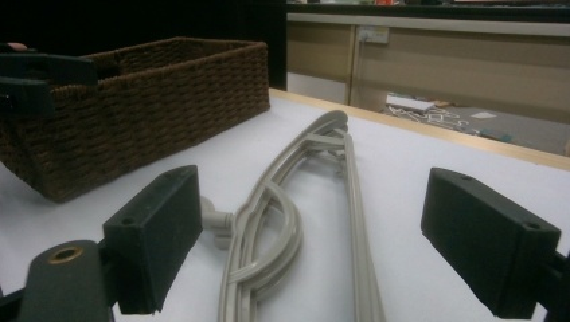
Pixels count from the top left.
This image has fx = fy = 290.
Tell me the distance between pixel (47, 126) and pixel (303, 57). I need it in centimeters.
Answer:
roughly 184.1 cm
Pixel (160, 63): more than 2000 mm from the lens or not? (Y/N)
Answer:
N
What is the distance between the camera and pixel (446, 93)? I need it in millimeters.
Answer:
roughly 1521 mm
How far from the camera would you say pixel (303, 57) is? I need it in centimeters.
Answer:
roughly 197.2 cm
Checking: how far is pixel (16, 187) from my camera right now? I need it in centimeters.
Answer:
roughly 36.1 cm
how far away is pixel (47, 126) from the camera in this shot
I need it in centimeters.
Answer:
roughly 29.7 cm
